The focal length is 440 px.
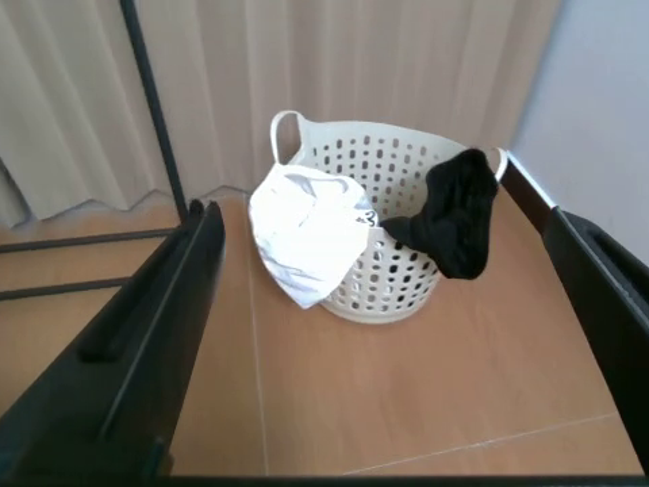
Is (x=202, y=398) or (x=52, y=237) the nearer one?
(x=202, y=398)

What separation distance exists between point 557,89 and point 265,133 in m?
0.77

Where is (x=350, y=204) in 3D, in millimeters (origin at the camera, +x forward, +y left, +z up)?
(768, -48, 67)

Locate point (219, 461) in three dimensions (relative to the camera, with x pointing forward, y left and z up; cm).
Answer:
(78.4, 18.3, -38.5)

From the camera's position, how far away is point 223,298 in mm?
1043

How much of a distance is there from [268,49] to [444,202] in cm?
57.8

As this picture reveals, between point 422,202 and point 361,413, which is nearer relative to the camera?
point 361,413

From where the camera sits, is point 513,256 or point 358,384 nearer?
point 358,384

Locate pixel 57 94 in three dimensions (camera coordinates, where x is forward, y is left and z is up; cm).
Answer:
(100.9, 59.0, 33.1)

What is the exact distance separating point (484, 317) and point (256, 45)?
0.82 metres

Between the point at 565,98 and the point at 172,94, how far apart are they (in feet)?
3.18

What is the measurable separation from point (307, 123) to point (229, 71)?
0.26 m

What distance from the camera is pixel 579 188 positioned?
1061mm

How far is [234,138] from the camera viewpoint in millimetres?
1185

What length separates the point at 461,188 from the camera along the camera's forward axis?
0.77 metres

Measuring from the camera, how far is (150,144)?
117.8cm

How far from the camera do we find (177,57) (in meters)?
1.01

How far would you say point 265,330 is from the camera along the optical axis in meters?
0.98

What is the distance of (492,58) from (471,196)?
2.003 ft

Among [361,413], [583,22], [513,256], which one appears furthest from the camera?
[513,256]

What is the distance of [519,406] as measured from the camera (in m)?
0.85

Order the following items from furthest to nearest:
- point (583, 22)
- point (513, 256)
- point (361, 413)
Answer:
point (513, 256)
point (583, 22)
point (361, 413)

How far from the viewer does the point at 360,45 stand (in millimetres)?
1055
